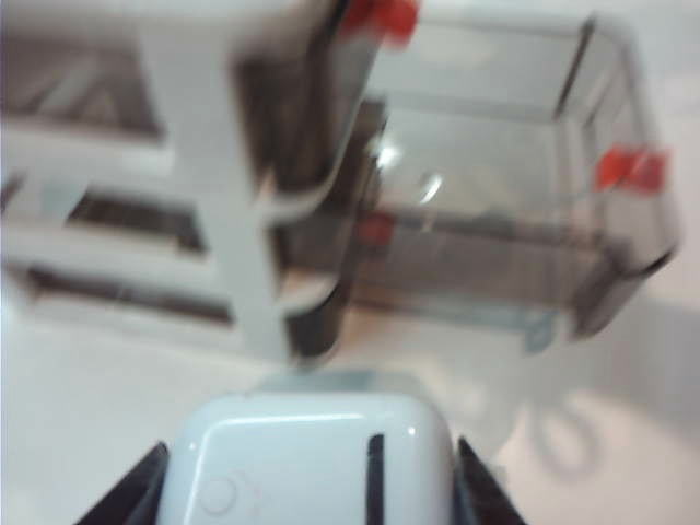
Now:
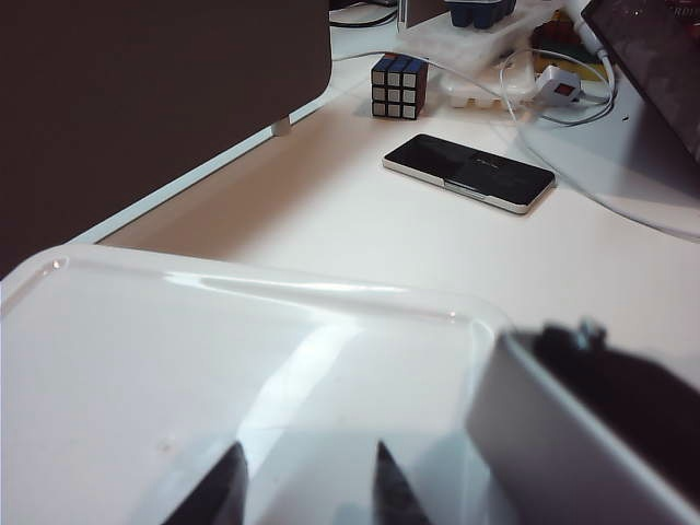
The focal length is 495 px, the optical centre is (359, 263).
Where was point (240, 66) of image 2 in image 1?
out of view
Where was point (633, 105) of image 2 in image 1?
out of view
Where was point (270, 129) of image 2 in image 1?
out of view
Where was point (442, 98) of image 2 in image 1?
out of view
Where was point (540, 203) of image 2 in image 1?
out of view
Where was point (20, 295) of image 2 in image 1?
out of view
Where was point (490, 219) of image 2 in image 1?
out of view
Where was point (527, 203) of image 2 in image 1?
out of view
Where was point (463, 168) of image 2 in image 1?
out of view
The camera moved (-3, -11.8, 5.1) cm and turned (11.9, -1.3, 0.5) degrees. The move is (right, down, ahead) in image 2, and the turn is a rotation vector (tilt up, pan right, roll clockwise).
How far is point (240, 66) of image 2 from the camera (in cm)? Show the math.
Match in image 1: out of view, so can't triangulate
Estimated depth: about 46.2 cm
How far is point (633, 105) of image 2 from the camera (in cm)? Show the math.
Match in image 1: out of view, so can't triangulate
Estimated depth: about 60.5 cm
